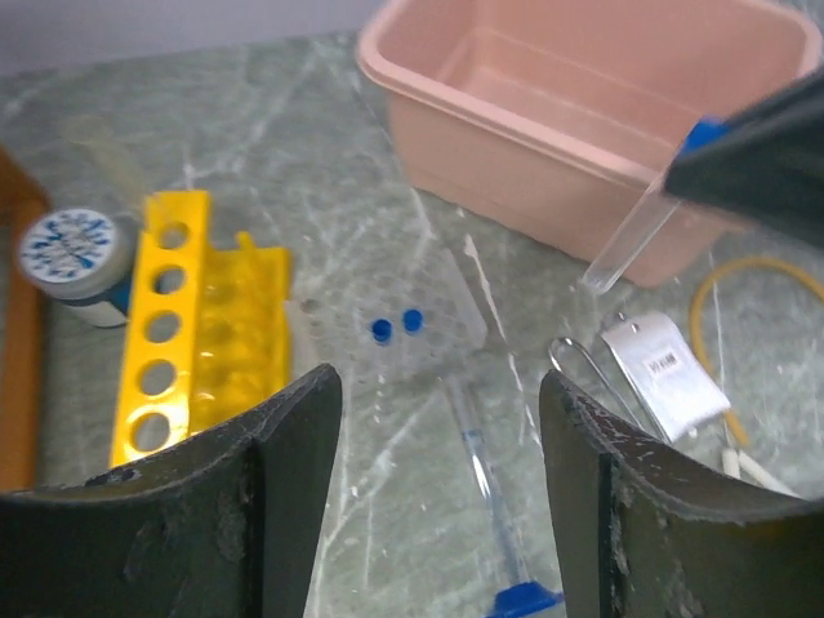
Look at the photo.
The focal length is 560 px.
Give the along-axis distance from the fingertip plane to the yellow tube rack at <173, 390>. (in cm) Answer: 8.2 centimeters.
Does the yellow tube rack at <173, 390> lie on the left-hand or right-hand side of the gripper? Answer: Left.
